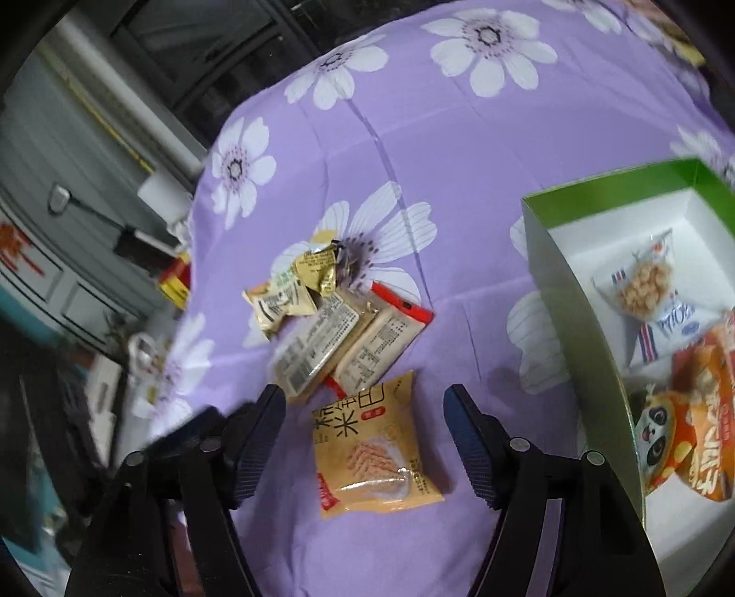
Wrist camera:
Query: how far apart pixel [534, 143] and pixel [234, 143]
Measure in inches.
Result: 23.0 in.
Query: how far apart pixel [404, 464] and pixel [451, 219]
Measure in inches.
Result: 8.7 in.
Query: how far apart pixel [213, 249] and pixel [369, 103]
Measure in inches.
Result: 17.4 in.
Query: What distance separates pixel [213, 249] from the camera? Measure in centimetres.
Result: 55.6 cm.
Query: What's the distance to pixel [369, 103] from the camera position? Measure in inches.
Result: 15.5 in.
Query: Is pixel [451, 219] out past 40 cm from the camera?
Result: No.
